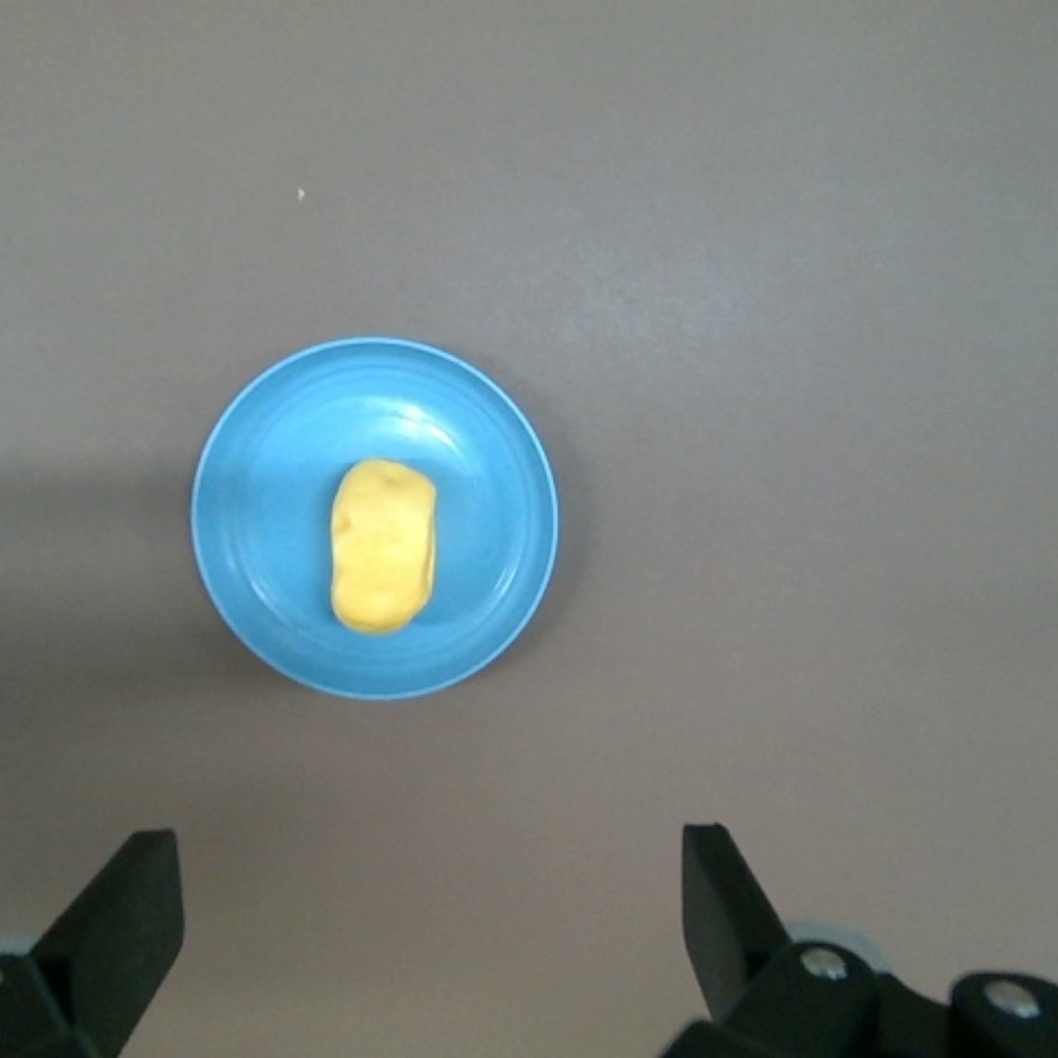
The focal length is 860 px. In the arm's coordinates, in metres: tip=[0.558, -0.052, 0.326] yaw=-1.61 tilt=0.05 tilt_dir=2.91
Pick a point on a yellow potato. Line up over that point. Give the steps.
Yellow potato: at (382, 516)
Spot straight below the gripper: (467, 549)
Error right in the picture ≈ -0.042 m
Error up in the picture ≈ 0.024 m
Picture right, in the arm's axes = (cos(yaw), sin(yaw)) = (cos(-1.61), sin(-1.61)) = (-0.039, -0.999)
Picture up, in the arm's axes = (-sin(yaw), cos(yaw)) = (0.999, -0.039)
Move = error right × picture right + error up × picture up = -0.042 × (-0.039, -0.999) + 0.024 × (0.999, -0.039) = (0.026, 0.041) m
Target = tip + move = (0.558, -0.052) + (0.026, 0.041) = (0.584, -0.011) m
Length of the move = √(0.026² + 0.041²) = 0.049 m
Lined up already (within 0.02 m)? 0.049 ≥ 0.02, so no
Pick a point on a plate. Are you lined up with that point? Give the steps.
Plate: at (347, 402)
Spot straight below the gripper: (467, 549)
Error right in the picture ≈ -0.064 m
Error up in the picture ≈ 0.082 m
Picture right, in the arm's axes = (cos(yaw), sin(yaw)) = (cos(-1.61), sin(-1.61)) = (-0.039, -0.999)
Picture up, in the arm's axes = (-sin(yaw), cos(yaw)) = (0.999, -0.039)
Move = error right × picture right + error up × picture up = -0.064 × (-0.039, -0.999) + 0.082 × (0.999, -0.039) = (0.084, 0.061) m
Target = tip + move = (0.558, -0.052) + (0.084, 0.061) = (0.642, 0.009) m
Length of the move = √(0.084² + 0.061²) = 0.104 m
Lined up (within 0.02 m)? 0.104 ≥ 0.02, so no
